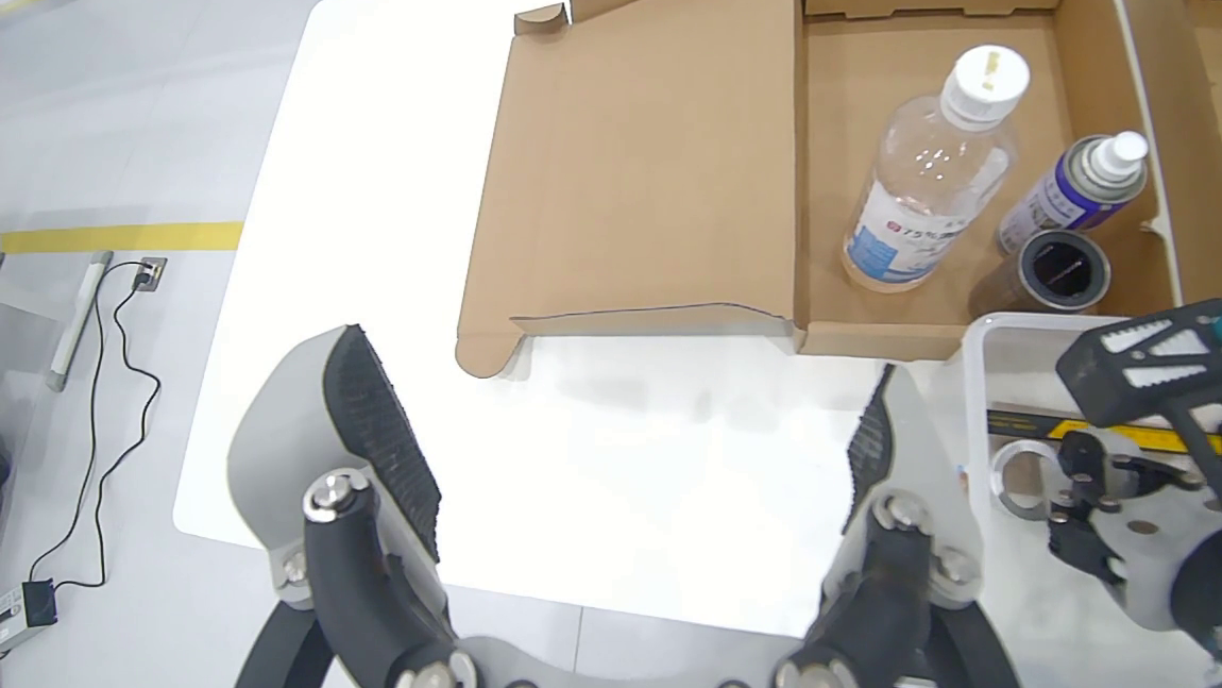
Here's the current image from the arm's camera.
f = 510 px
What's the real length of the spray can at x=1075, y=195, longest dimension?
Approx. 0.105 m
How far is the spray can at x=1075, y=195 away from the black can at x=1065, y=273?
Approx. 0.047 m
